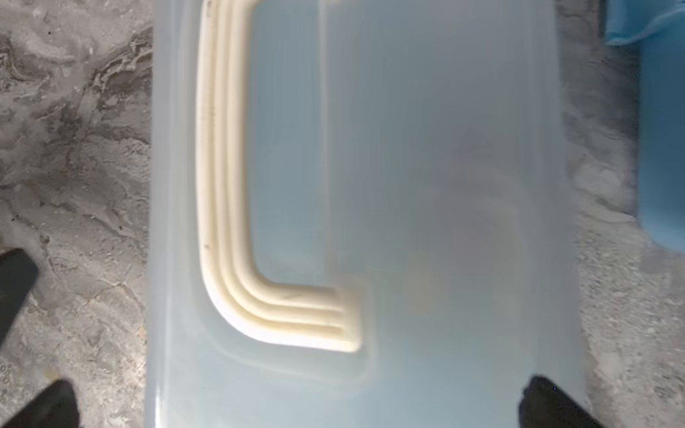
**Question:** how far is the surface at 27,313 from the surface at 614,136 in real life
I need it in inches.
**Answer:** 14.8 inches.

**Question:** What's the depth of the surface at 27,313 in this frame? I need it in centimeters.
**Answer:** 28.6 centimeters.

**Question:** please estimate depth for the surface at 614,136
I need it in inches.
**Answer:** 10.5 inches.

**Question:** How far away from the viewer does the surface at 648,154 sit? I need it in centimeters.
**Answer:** 25.4 centimeters.

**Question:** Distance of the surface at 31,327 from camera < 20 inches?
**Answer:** Yep.

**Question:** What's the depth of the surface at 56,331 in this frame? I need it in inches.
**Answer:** 11.2 inches.

